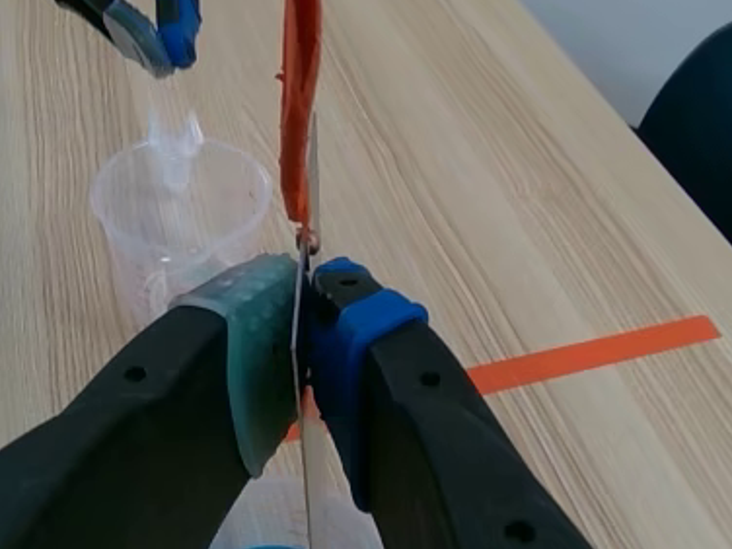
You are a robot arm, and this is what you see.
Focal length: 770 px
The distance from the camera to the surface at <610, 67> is 108.3 centimetres.
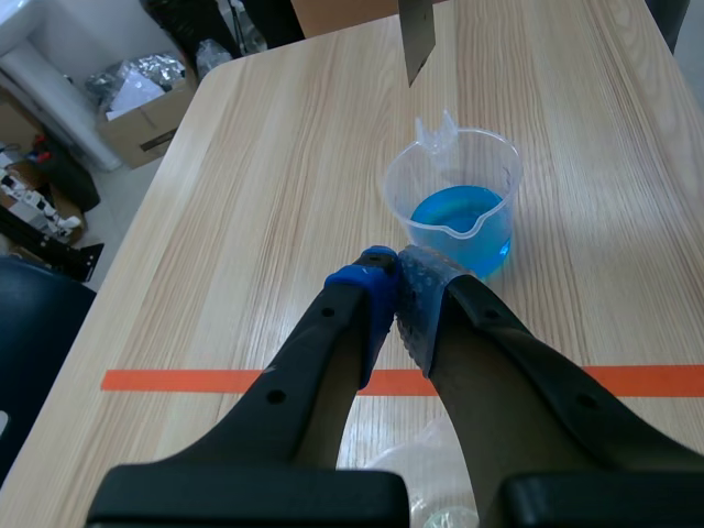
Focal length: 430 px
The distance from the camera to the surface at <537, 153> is 39.1 centimetres.
